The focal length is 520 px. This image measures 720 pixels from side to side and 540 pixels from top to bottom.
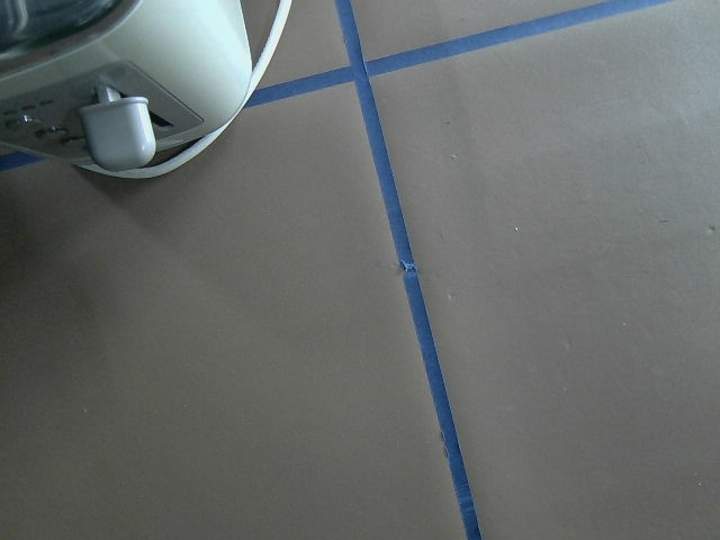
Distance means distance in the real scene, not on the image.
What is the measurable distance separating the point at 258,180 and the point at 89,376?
17.6 cm

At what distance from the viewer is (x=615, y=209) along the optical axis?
0.35m

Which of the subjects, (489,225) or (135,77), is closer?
(135,77)

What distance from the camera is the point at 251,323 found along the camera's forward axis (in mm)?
355

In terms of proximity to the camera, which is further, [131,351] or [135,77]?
[131,351]

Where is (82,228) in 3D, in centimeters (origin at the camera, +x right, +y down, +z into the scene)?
(-18.6, -3.0, 35.0)

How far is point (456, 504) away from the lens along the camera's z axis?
0.36 m

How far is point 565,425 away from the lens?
14.20 inches

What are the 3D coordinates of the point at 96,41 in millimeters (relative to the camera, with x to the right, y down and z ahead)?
(-90, -79, 177)

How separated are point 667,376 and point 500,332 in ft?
0.40

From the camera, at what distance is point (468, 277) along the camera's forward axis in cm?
35.4

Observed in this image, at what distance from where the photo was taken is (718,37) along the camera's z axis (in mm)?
347

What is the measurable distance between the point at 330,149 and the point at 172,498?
0.26m

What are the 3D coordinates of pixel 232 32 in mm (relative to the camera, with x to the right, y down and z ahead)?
(-67, -127, 275)

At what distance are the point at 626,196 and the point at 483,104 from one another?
0.376 feet

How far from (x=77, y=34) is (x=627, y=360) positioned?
0.36 m

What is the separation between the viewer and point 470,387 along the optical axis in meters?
0.36

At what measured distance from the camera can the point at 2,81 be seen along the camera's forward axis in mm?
180

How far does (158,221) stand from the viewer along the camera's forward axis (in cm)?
35.0
